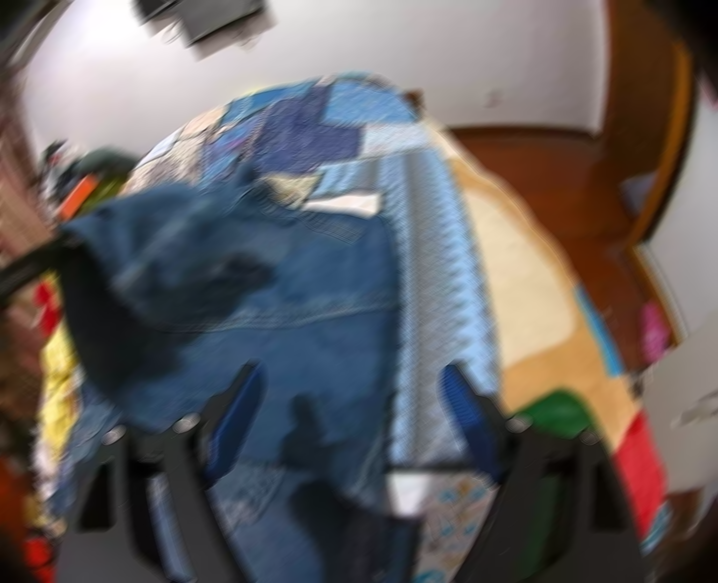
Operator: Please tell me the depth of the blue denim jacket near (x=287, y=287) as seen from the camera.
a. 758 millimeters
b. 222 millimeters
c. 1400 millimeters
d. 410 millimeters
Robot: b
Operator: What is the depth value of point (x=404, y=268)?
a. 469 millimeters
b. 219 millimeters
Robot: b
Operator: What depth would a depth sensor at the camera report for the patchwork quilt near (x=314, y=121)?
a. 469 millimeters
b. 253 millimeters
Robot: a
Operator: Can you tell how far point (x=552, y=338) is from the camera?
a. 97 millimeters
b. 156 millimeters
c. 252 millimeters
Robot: b
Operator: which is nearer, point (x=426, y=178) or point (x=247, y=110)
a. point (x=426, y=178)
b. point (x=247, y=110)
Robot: a
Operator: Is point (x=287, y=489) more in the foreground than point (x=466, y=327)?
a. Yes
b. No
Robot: a
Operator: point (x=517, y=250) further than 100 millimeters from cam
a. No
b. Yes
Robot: b
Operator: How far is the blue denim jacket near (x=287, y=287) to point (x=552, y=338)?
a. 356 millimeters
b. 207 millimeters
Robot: b
